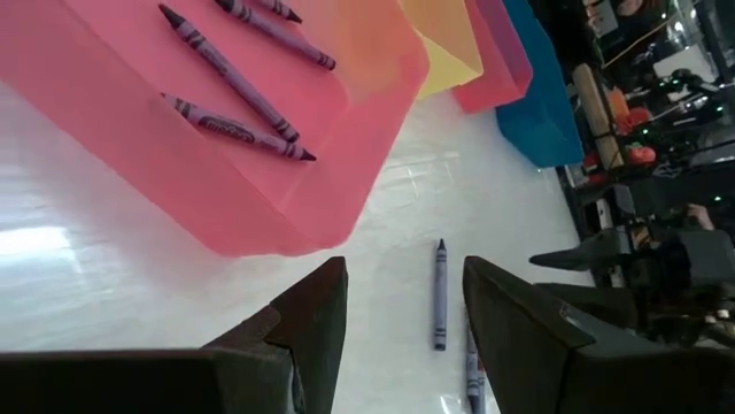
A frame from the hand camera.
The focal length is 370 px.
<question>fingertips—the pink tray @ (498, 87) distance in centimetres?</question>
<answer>roughly 41.3 cm</answer>
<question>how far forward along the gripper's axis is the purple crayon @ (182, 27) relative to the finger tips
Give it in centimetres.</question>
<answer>12.8 cm along the approach axis.</answer>
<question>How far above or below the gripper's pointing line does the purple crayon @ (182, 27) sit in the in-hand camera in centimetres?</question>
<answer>I'd say 8.0 cm up.</answer>
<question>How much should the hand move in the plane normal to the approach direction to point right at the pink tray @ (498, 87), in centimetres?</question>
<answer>Move the gripper 14.6 cm right and 4.0 cm up.</answer>
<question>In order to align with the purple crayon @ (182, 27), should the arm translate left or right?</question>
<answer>Should be left.</answer>
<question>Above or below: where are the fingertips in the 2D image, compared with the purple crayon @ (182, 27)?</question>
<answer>In the 2D image, the fingertips are below the purple crayon @ (182, 27).</answer>
